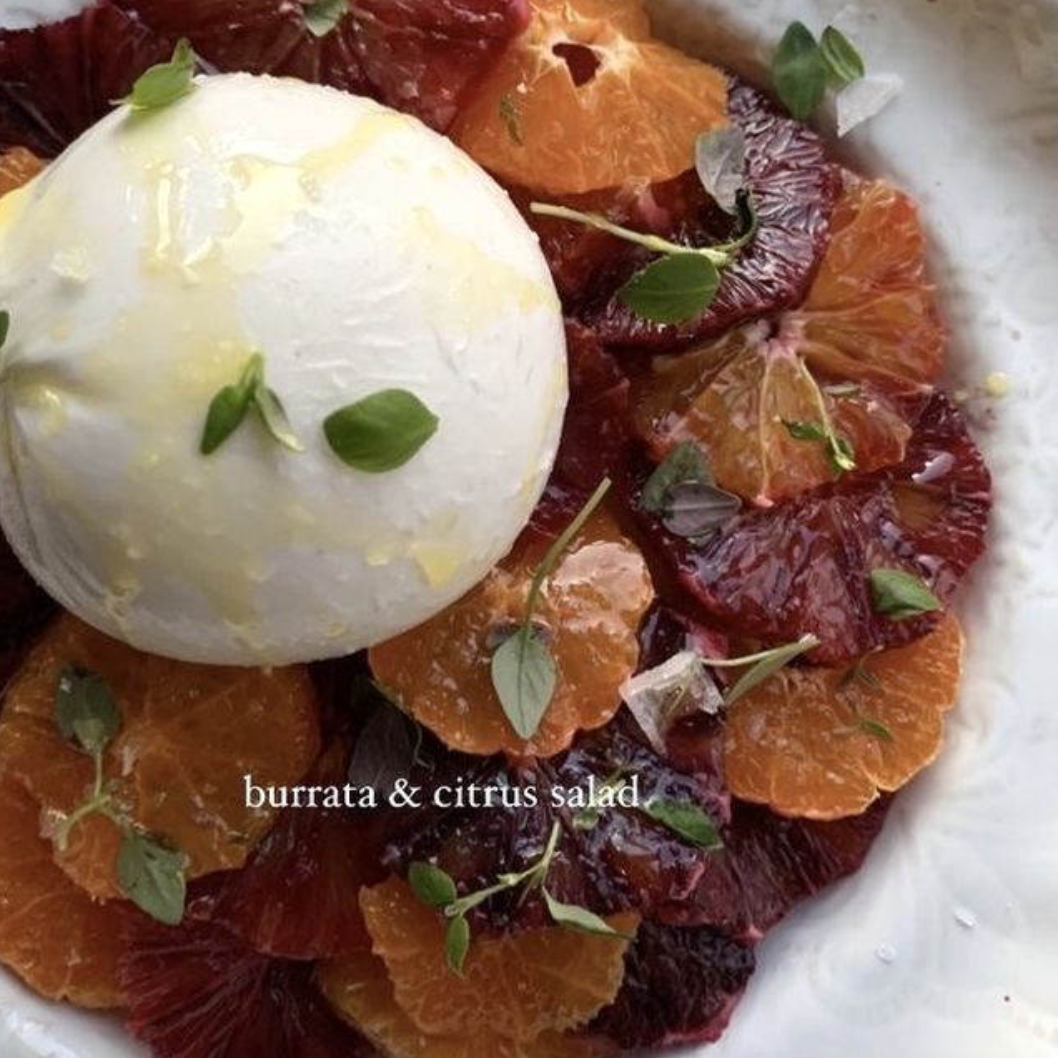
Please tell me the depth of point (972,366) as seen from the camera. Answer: 39.0 centimetres
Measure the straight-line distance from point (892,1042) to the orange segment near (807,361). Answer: 11.3 centimetres
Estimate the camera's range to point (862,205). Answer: 38.8 centimetres
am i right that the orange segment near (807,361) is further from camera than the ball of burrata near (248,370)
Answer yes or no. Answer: yes
